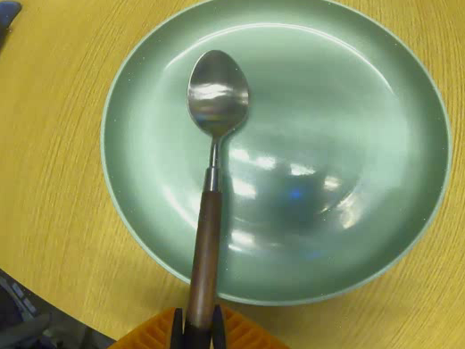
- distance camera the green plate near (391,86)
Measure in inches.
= 6.5
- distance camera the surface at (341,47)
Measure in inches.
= 6.8
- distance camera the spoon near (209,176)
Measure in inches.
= 6.4
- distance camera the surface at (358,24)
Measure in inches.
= 6.2
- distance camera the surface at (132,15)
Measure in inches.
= 8.5
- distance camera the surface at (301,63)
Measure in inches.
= 7.1
